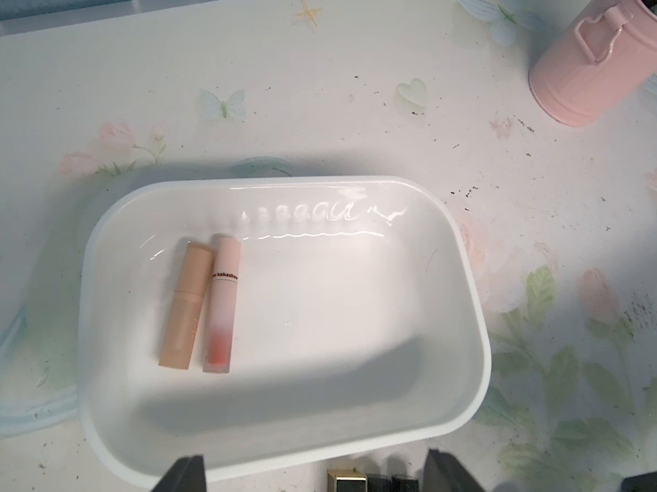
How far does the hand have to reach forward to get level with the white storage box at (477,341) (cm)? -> approx. 14 centimeters
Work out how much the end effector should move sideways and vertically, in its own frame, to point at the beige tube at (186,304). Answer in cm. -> 9 centimeters left, 6 centimeters down
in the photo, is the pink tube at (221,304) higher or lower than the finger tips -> higher
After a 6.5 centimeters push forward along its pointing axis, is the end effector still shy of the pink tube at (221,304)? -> yes
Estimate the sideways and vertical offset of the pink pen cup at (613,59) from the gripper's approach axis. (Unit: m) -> 0.28 meters right, 0.08 meters up
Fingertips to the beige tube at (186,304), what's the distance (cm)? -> approx. 19 centimeters
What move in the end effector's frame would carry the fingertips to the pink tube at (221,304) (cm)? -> 7 centimeters left, 7 centimeters down, 16 centimeters forward
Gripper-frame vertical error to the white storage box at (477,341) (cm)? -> 8 centimeters down
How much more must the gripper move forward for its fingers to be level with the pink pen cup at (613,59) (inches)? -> approx. 13 inches
